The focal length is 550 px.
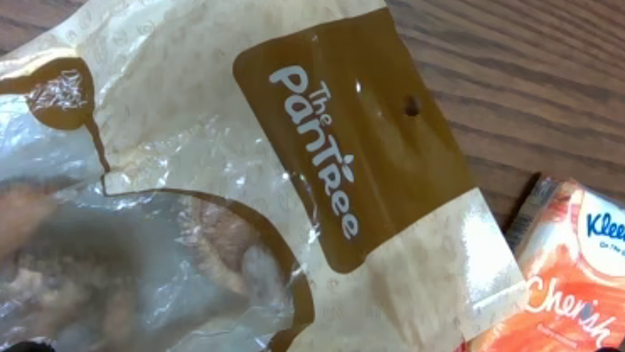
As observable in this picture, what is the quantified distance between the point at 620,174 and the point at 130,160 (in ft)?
0.611

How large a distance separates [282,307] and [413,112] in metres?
0.075

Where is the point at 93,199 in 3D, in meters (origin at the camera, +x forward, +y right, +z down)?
(0.163, -0.065, 0.007)

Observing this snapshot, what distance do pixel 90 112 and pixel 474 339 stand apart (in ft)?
0.481

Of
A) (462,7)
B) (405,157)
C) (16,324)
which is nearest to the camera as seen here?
(16,324)

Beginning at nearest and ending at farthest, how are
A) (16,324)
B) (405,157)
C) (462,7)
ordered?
(16,324), (405,157), (462,7)

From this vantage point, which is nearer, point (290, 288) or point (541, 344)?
point (290, 288)

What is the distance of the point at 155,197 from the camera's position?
0.162m

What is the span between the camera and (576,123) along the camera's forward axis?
0.210m

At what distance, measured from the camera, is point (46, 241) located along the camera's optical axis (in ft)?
0.520

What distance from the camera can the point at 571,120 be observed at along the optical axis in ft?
0.687

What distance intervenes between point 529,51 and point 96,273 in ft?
0.551

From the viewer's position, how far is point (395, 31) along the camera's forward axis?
0.185m

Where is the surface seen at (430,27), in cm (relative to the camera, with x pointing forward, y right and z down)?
(19.4, 4.2, -5.3)

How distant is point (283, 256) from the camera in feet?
0.518

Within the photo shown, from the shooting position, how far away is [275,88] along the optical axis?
0.156 metres

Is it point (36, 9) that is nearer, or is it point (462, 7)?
point (36, 9)

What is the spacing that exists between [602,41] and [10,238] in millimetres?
216

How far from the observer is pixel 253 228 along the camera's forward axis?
0.158m

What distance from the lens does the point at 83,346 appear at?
157mm

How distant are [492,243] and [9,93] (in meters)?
0.161

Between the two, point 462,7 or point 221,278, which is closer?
point 221,278

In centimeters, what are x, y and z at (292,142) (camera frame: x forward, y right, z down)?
(15.5, -0.6, -1.0)
